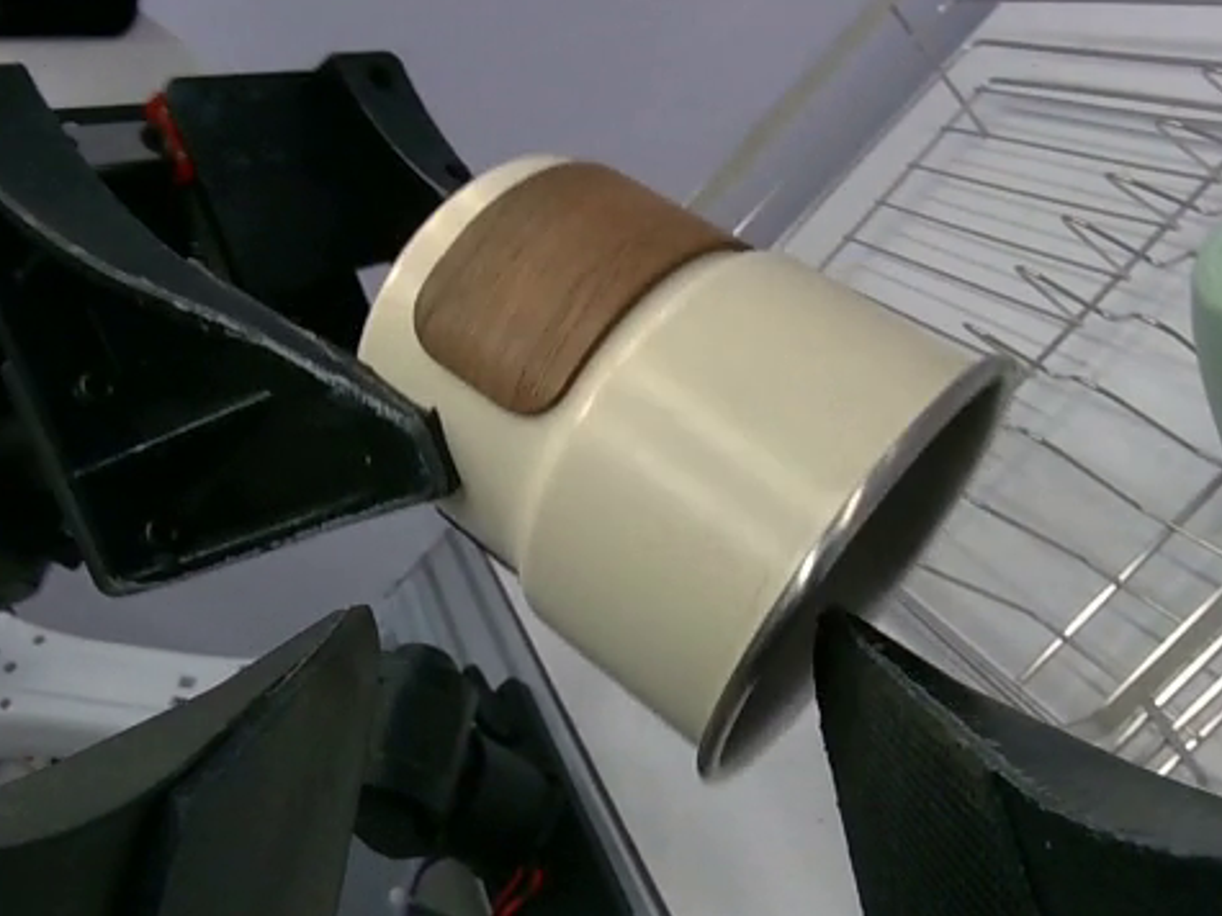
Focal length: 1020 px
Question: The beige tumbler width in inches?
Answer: about 2.3 inches

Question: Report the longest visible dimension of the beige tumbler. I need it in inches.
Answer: about 3.8 inches

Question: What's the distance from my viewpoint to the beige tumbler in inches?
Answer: about 5.1 inches

